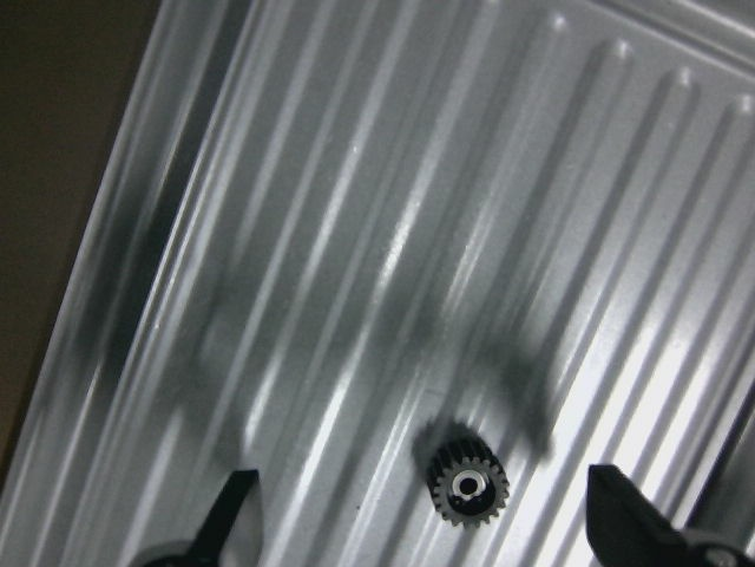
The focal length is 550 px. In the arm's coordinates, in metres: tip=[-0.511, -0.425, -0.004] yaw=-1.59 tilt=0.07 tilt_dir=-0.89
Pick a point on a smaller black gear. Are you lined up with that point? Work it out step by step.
Smaller black gear: at (467, 481)
Going straight down, the gripper lands at: (420, 481)
Offset right in the picture ≈ 0.013 m
Offset up in the picture ≈ 0.002 m
Picture right, in the arm's axes = (cos(yaw), sin(yaw)) = (cos(-1.59), sin(-1.59)) = (-0.019, -1.000)
Picture up, in the arm's axes = (-sin(yaw), cos(yaw)) = (1.000, -0.019)
Move = offset right * picture right + offset up * picture up = 0.013 * (-0.019, -1.000) + 0.002 * (1.000, -0.019) = (0.002, -0.013) m
New position = tip + move = (-0.511, -0.425) + (0.002, -0.013) = (-0.509, -0.438) m
Distance to move = sqrt(0.002^2 + (-0.013)^2) = 0.013 m
Lined up (within 0.02 m)? 0.013 < 0.02, so yes
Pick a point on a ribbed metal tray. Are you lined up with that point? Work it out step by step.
Ribbed metal tray: at (386, 221)
Going straight down, the gripper lands at: (420, 481)
Offset right in the picture ≈ -0.009 m
Offset up in the picture ≈ 0.076 m
Picture right, in the arm's axes = (cos(yaw), sin(yaw)) = (cos(-1.59), sin(-1.59)) = (-0.019, -1.000)
Picture up, in the arm's axes = (-sin(yaw), cos(yaw)) = (1.000, -0.019)
Move = offset right * picture right + offset up * picture up = -0.009 * (-0.019, -1.000) + 0.076 * (1.000, -0.019) = (0.076, 0.008) m
New position = tip + move = (-0.511, -0.425) + (0.076, 0.008) = (-0.435, -0.417) m
Distance to move = sqrt(0.076^2 + 0.008^2) = 0.076 m
Lined up (within 0.02 m)? 0.076 >= 0.02, so no
